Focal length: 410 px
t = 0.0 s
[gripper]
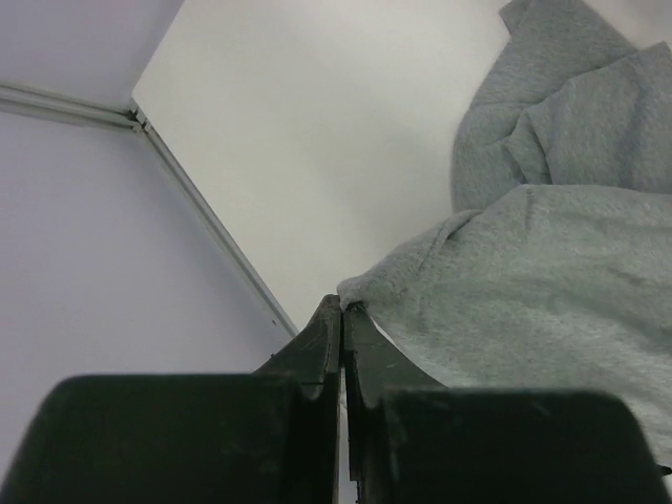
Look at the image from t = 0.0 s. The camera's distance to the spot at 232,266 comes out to 0.650 meters.
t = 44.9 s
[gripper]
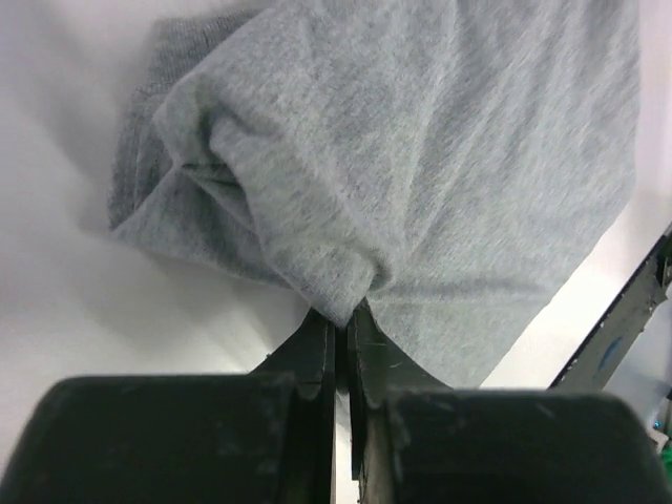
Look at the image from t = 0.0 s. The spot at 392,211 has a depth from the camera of 0.493 meters.
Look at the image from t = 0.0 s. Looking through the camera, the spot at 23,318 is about 0.398 meters away.
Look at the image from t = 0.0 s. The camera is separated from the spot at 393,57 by 0.476 meters.
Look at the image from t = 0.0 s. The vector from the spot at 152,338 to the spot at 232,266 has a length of 0.193 meters.
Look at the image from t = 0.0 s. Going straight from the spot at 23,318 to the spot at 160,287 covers 0.163 meters.
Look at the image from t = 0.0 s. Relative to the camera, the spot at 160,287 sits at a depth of 0.544 meters.
